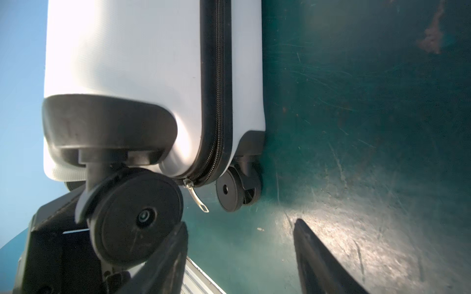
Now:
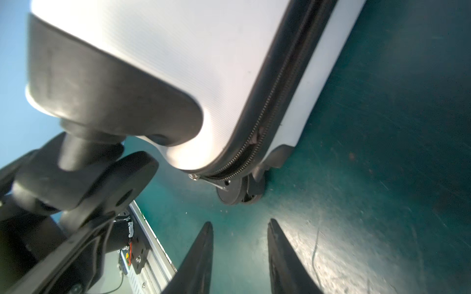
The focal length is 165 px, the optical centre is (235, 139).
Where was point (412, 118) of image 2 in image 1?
[311, 67]
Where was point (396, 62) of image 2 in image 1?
[293, 31]
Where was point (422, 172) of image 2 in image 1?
[325, 103]
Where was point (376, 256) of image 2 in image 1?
[314, 177]
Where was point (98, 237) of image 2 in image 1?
moved
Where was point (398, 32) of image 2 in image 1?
[289, 10]
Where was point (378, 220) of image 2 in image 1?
[309, 150]
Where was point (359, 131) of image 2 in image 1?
[283, 90]
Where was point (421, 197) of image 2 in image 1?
[328, 121]
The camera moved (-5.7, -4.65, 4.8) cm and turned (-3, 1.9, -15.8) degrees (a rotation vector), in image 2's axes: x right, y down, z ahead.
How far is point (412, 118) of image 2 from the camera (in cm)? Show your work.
Same point in image 1: (311, 67)
Lens distortion: small, but non-square pixels can throw off triangulation
Depth: about 15.1 cm
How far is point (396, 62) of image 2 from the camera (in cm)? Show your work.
Same point in image 1: (293, 31)
Lens distortion: small, but non-square pixels can throw off triangulation
Depth: about 16.3 cm
